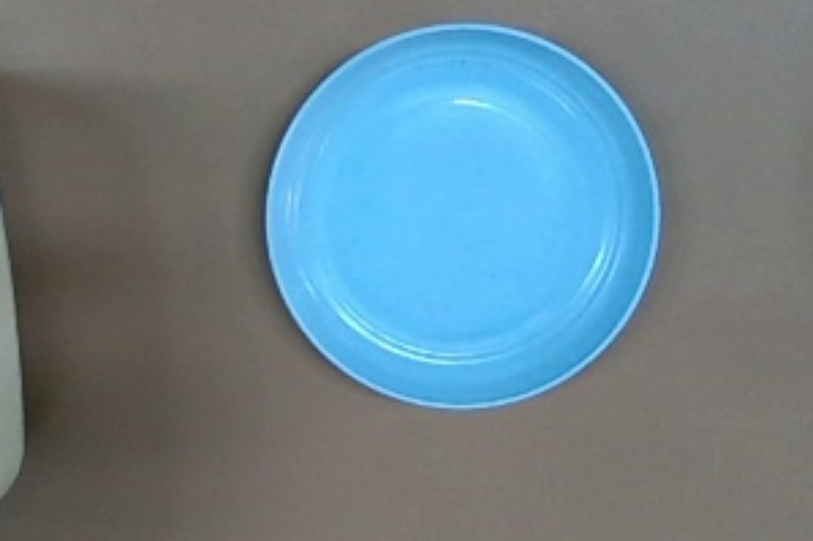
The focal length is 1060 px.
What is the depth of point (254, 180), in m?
0.563
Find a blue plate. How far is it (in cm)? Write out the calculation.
Position in the image: (466, 207)
Endpoints: (267, 216), (659, 216)
Size in the image = 659 - 267 = 392 px
Physical size ≈ 20.0 cm
Depth = focal length · physical size / size in the image = 1060 · 20.0 / 392 = 54.1 cm
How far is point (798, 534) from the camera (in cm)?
57.3
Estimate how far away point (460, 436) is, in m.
0.576
